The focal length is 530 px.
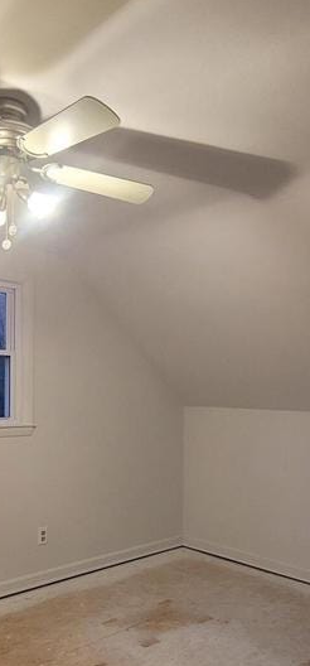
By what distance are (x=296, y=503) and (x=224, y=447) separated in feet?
2.66

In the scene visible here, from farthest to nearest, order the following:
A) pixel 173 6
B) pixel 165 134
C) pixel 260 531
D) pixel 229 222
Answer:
pixel 260 531, pixel 229 222, pixel 165 134, pixel 173 6

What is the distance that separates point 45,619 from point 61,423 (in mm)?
1405

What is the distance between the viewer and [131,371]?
4439mm

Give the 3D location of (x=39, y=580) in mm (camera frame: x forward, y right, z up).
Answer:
(3628, -855, -1843)

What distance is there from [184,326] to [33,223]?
1.30m

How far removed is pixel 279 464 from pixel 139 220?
229cm

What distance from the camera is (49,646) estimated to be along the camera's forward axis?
8.94ft

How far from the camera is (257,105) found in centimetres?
203

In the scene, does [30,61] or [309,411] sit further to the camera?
[309,411]

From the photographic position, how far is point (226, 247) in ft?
10.4

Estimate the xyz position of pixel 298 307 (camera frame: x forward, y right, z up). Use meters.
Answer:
(3.31, 0.86, 0.13)

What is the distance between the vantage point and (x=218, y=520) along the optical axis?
179 inches

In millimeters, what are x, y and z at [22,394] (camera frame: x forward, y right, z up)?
(3705, -955, -455)

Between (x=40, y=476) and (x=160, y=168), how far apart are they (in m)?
2.31

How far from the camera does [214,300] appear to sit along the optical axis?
3.62 meters

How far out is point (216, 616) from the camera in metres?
3.24

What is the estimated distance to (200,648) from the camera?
2.79 m

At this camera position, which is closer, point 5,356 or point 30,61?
point 30,61

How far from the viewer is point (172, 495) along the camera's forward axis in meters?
4.73

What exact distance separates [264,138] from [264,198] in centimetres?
48

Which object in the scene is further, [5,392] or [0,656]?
[5,392]

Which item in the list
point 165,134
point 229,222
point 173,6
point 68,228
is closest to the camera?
point 173,6
